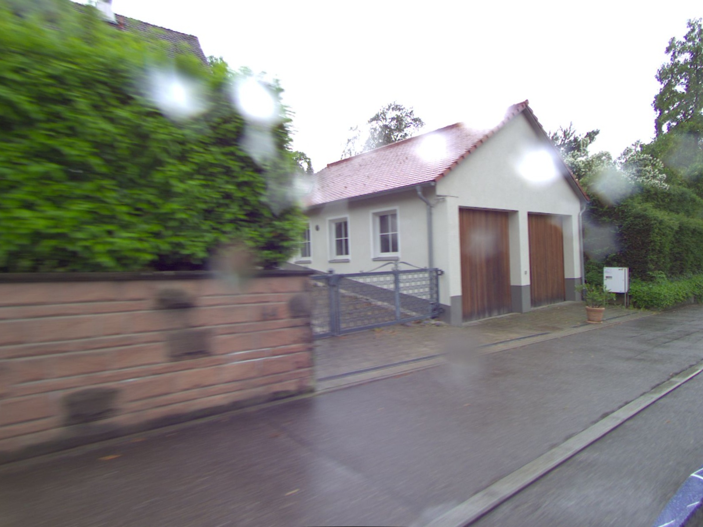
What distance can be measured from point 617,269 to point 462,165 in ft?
23.4

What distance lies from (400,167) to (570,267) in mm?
7093

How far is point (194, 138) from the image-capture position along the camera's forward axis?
4.32m

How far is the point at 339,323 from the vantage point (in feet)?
26.6

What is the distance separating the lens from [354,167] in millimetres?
15213

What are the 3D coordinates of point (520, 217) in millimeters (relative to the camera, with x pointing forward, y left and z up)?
(12096, -4694, 1246)

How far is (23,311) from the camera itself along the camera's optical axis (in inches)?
128

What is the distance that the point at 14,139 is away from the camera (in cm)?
339

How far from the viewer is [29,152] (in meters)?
3.50

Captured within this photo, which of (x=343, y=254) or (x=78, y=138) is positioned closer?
(x=78, y=138)

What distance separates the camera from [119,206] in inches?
150

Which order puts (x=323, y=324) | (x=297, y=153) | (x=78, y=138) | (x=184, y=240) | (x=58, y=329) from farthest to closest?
(x=323, y=324) → (x=297, y=153) → (x=184, y=240) → (x=78, y=138) → (x=58, y=329)

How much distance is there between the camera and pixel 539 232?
13.4 metres

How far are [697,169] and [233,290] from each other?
30.6 meters

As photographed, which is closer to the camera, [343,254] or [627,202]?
[343,254]

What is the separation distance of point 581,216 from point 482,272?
5598mm

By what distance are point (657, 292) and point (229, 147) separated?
45.5 ft

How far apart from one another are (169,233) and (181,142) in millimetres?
874

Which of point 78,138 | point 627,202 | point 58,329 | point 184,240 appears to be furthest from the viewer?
point 627,202

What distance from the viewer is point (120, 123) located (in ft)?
12.5

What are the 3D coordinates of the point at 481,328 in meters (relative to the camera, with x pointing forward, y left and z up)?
(9.06, -2.70, -1.30)

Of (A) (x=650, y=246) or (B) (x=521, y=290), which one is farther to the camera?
(A) (x=650, y=246)

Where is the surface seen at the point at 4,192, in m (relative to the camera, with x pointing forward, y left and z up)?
(3.29, 2.61, 0.51)
